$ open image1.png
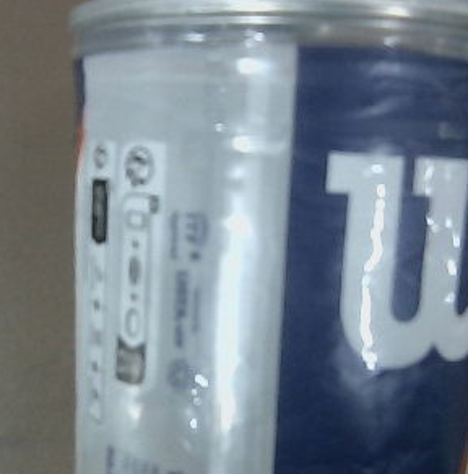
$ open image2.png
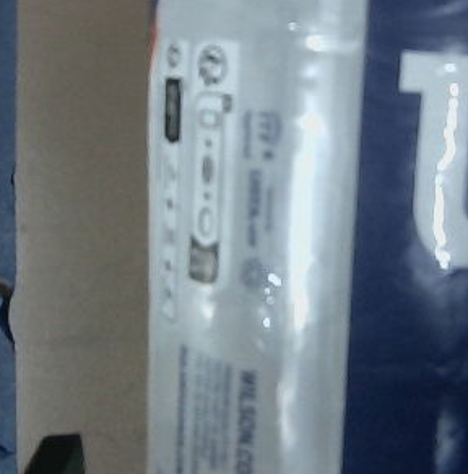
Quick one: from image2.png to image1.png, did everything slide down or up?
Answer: Down
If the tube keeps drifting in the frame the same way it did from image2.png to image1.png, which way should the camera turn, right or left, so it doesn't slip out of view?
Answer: Left
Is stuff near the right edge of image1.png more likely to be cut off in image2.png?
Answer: Yes
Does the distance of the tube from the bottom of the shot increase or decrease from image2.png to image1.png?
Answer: Decrease
